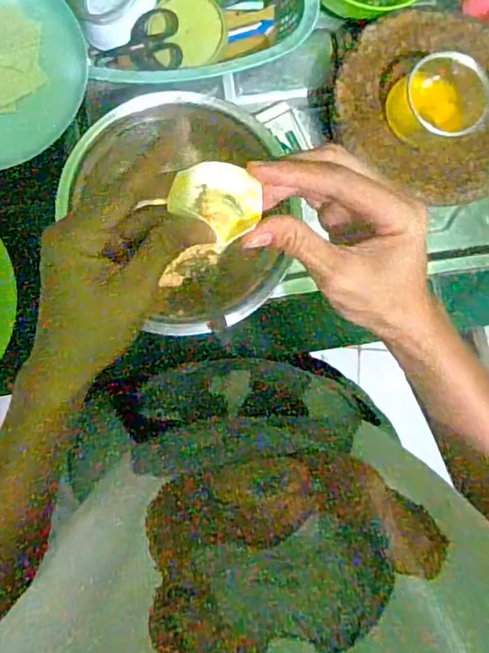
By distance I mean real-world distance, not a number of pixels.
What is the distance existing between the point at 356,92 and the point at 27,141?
0.335 metres

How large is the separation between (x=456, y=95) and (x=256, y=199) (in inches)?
15.63

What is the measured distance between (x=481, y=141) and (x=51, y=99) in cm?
43.8

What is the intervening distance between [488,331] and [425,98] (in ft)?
2.201

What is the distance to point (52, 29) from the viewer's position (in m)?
0.432

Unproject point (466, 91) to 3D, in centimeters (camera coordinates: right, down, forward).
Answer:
(24.1, -25.6, 56.9)

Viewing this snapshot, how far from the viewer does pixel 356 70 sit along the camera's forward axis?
1.753 ft

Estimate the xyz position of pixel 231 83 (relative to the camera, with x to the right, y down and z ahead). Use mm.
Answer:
(-14, -274, 573)

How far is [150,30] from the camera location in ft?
1.671

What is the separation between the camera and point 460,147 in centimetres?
56.9

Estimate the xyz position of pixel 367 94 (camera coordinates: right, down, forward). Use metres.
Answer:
(0.131, -0.247, 0.550)

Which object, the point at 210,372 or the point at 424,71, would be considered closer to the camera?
the point at 210,372

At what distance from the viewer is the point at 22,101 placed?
1.416ft

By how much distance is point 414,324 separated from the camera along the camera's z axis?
322 mm

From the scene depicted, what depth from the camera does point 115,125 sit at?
45.6 centimetres

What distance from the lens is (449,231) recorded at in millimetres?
631

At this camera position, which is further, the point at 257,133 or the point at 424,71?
the point at 424,71

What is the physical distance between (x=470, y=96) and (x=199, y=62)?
0.977 ft

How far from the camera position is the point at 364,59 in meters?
0.535

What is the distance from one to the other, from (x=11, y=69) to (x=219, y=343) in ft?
0.971
